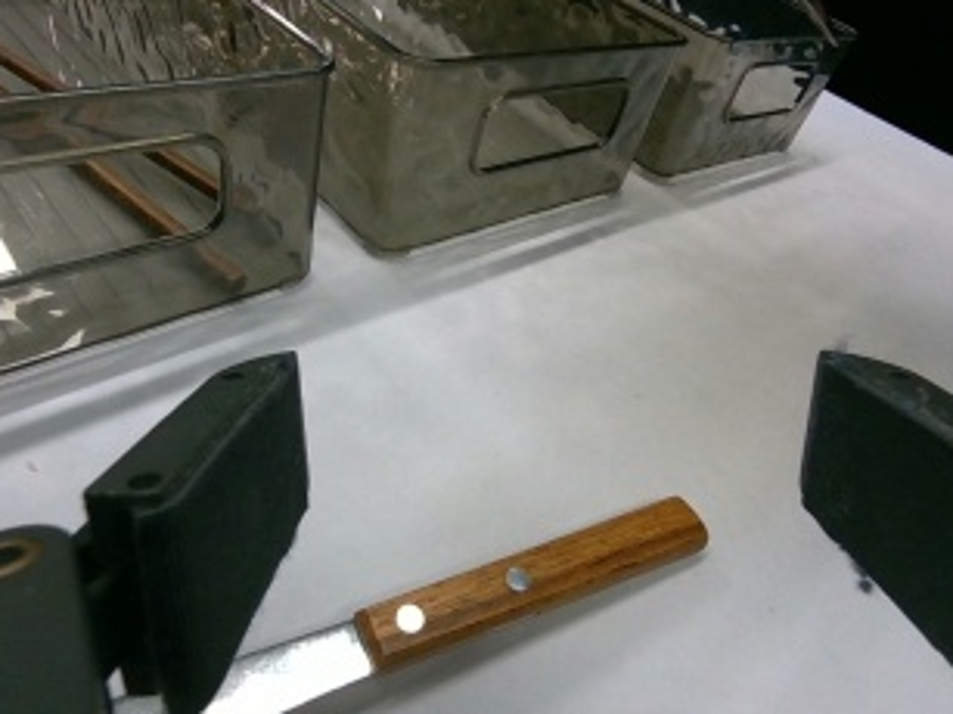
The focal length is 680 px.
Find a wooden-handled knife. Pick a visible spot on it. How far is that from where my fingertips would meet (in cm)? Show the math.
Where the fingertips would meet: at (559, 386), depth ~ 11.4 cm
Wooden-handled knife: at (408, 628), depth ~ 14.0 cm
Forward = object depth - fingertip depth = 14.0 - 11.4 = 2.6 cm
Right of the fingertips ~ -2.9 cm
Down from the fingertips ~ 5.2 cm
Total distance = sqrt(forward**2 + right**2 + down**2) = sqrt(2.6**2 + (-2.9)**2 + 5.2**2) = 6.5 cm
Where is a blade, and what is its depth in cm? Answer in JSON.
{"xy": [302, 668], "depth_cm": 13.2}
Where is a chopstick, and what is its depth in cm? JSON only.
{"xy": [131, 194], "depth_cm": 23.0}
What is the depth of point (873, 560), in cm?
8.0
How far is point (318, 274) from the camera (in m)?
0.238
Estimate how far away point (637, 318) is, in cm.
26.7
